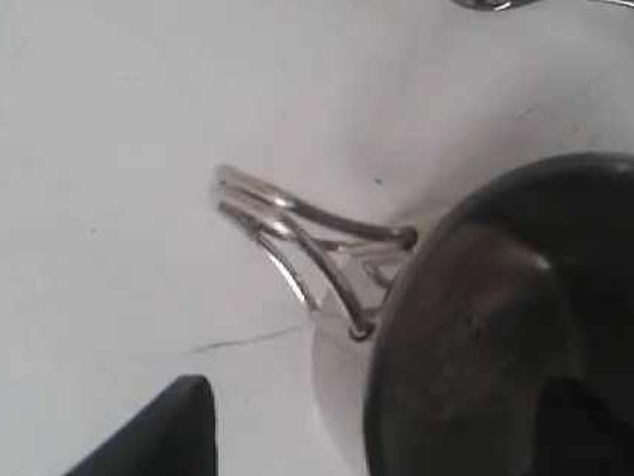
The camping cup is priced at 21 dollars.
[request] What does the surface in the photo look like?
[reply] It is a plain whitish surface with a few dark marks and scratches.
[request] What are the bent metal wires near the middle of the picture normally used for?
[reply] They form a handle for holding and lifting the container they are attached to.
[request] Estimate the camera's range to point <268, 267>. No need to be exact. Tell me briefly.
[reply] The z-distance from the camera to point <268, 267> is 18 centimeters.
[request] Please tell me the depth of the mug located at <612, 295> as seen from the camera. No need to be exact. Use a full sentence.
[reply] The mug located at <612, 295> lies at roughly 17 centimeters from the camera.
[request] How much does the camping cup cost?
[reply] The camping cup costs 21 dollars.
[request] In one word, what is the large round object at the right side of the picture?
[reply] Mug
